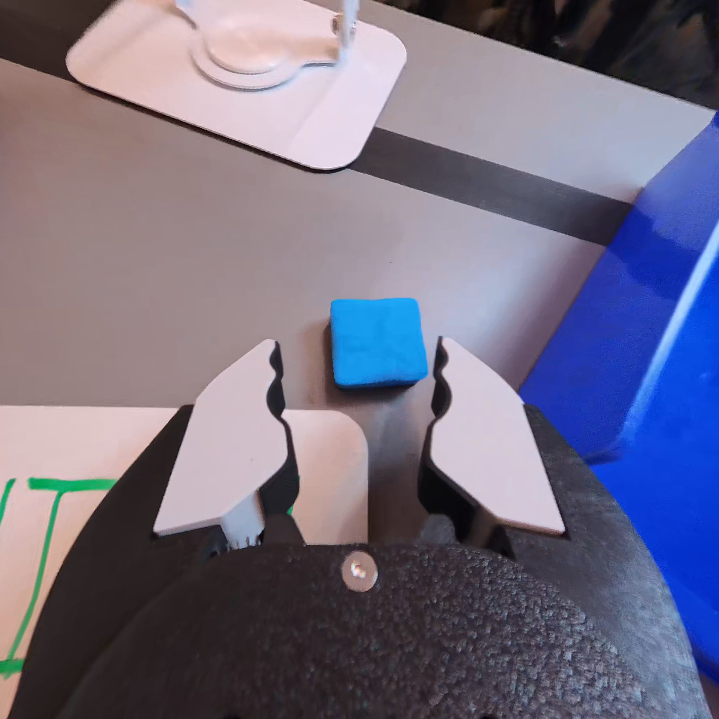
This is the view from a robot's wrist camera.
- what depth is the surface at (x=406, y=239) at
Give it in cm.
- 20.7 cm
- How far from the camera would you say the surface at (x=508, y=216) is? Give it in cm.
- 21.9 cm
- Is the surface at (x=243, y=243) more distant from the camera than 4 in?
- Yes
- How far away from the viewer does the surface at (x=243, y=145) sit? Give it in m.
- 0.219 m
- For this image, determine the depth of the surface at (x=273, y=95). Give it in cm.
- 22.9 cm
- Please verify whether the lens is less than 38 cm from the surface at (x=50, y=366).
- Yes
